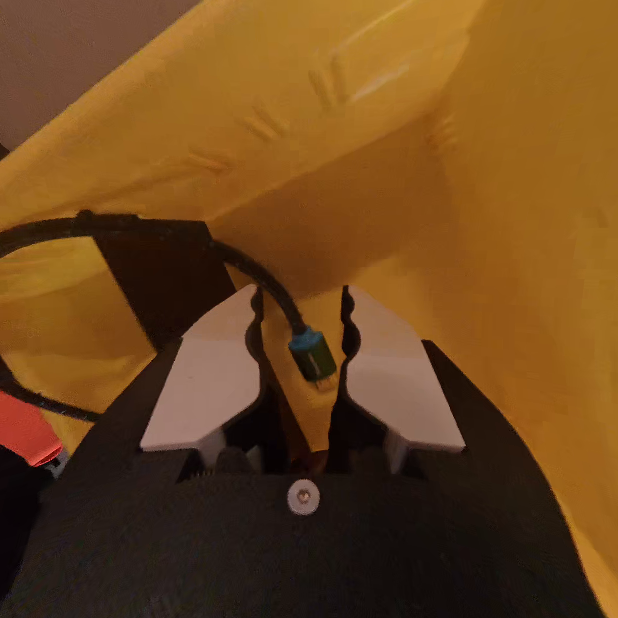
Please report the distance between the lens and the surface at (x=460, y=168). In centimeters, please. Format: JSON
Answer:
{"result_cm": 12.2}
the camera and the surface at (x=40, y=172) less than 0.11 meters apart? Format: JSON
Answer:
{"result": true}
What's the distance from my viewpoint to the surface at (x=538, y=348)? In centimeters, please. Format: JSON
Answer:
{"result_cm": 11.3}
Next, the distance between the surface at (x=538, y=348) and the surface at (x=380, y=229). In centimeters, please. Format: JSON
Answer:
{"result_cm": 8.7}
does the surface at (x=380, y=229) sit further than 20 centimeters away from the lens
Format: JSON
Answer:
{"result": false}
